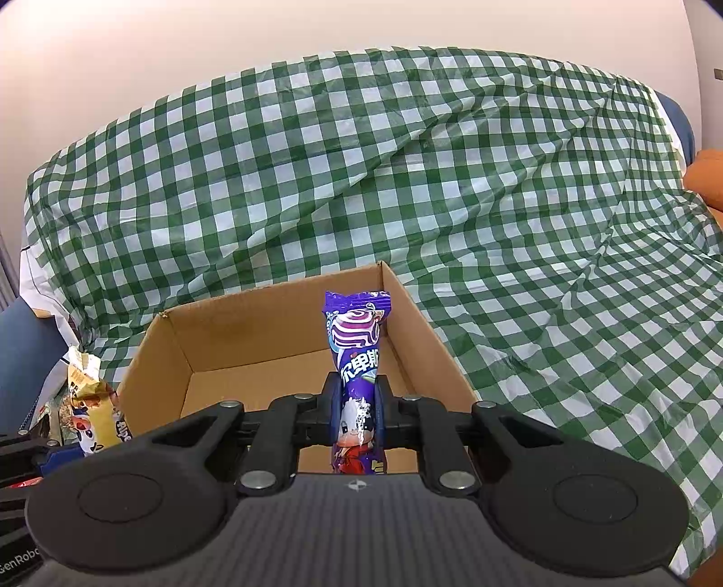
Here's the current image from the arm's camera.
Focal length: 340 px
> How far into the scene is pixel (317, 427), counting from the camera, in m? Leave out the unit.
0.090
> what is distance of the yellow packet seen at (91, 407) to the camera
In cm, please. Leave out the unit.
11.6
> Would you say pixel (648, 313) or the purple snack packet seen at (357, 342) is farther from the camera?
pixel (648, 313)
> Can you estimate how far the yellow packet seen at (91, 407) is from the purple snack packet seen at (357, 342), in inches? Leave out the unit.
5.2
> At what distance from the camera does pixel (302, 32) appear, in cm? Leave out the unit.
55.8
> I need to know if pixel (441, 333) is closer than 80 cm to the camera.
Yes
